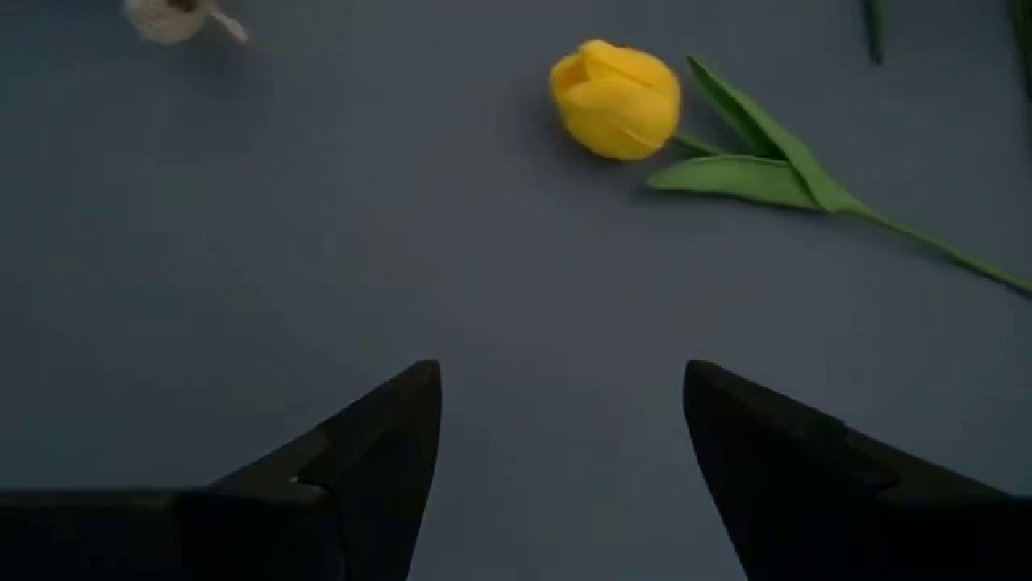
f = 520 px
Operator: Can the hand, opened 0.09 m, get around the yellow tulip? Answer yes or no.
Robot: Yes
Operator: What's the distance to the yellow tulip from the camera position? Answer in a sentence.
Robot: The yellow tulip sits about 0.163 m away.
